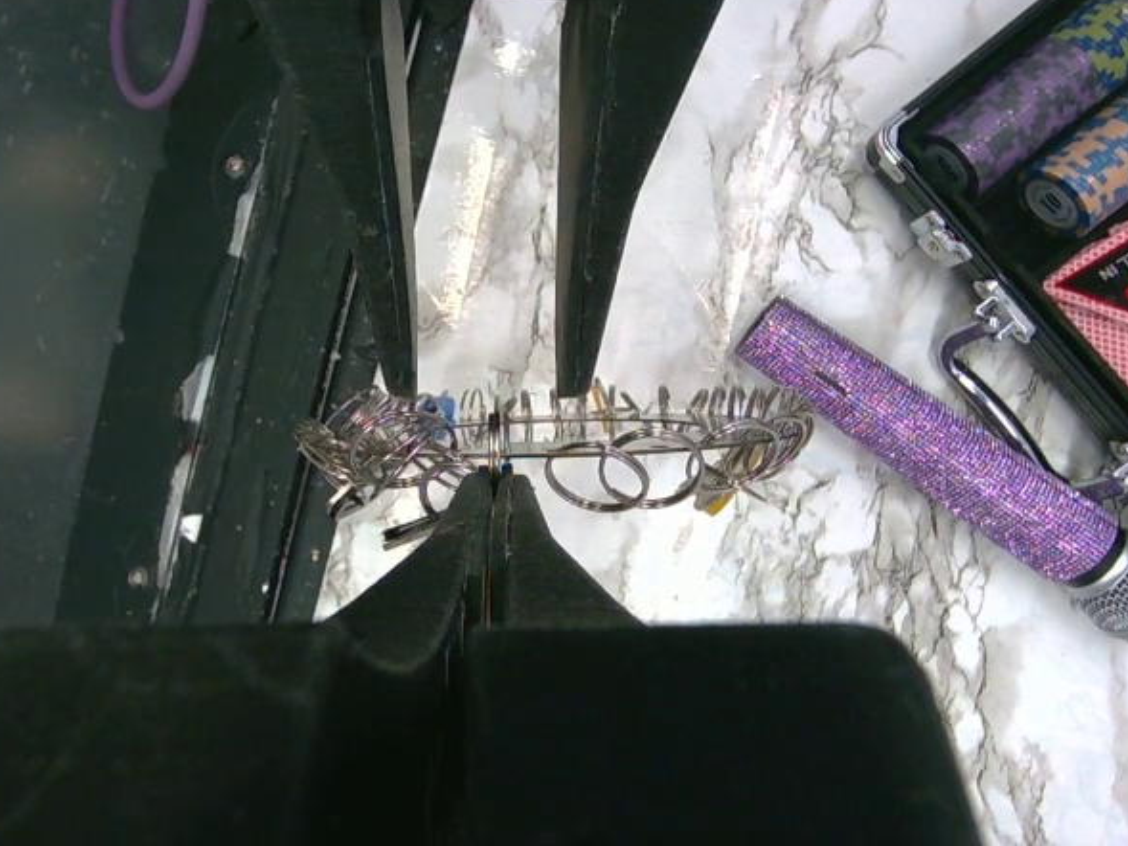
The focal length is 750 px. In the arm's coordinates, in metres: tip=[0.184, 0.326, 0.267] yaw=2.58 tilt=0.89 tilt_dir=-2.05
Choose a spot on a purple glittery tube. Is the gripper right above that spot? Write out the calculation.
Purple glittery tube: at (1019, 506)
Where the gripper would land: (564, 436)
Error right in the image ≈ 0.207 m
Error up in the image ≈ -0.030 m
Image right, in the arm's axes = (cos(yaw), sin(yaw)) = (cos(2.58), sin(2.58)) = (-0.846, 0.533)
Image up, in the arm's axes = (-sin(yaw), cos(yaw)) = (-0.533, -0.846)
Move = error right * image right + error up * image up = 0.207 * (-0.846, 0.533) + (-0.030) * (-0.533, -0.846) = (-0.159, 0.136) m
New position = tip + move = (0.184, 0.326) + (-0.159, 0.136) = (0.025, 0.462) m
Distance to move = sqrt((-0.159)^2 + 0.136^2) = 0.209 m
Lined up (within 0.02 m)? 0.209 >= 0.02, so no
